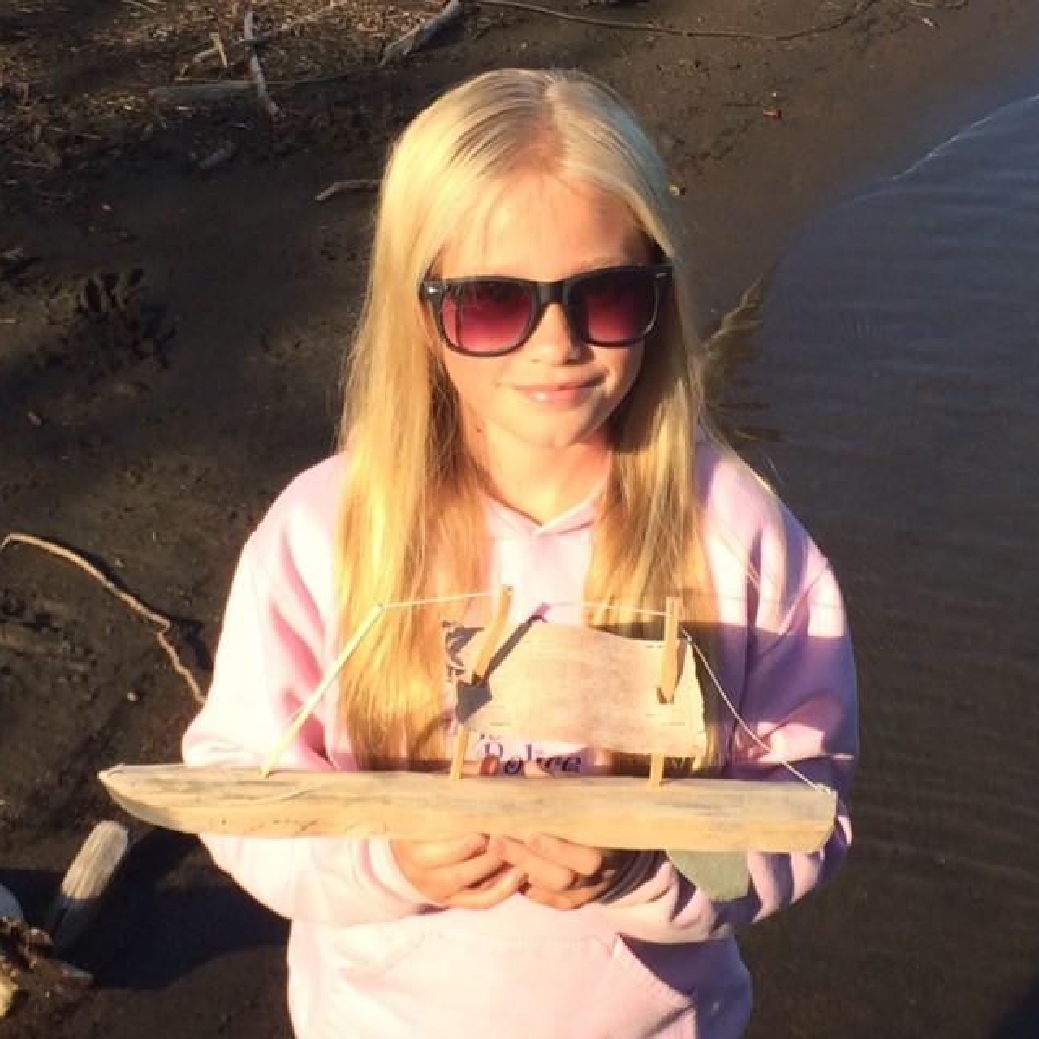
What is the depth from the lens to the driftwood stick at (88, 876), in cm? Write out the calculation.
Opposite edges: (120, 822), (52, 944)
Actual size across the view ~ 39.8 cm
Size in pixels = sqrt((120 - 52)**2 + (944 - 822)**2) = 140 px
Focal length ~ 1510 px
Depth = focal length * actual size / size in pixels = 1510 * 39.8 / 140 = 429.3 cm
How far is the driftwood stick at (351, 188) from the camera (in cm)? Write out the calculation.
Opposite edges: (313, 196), (380, 183)
Actual size across the view ~ 35.7 cm
Size in pixels = sqrt((380 - 313)**2 + (196 - 183)**2) = 68 px
Depth = focal length * actual size / size in pixels = 1510 * 35.7 / 68 = 792.8 cm
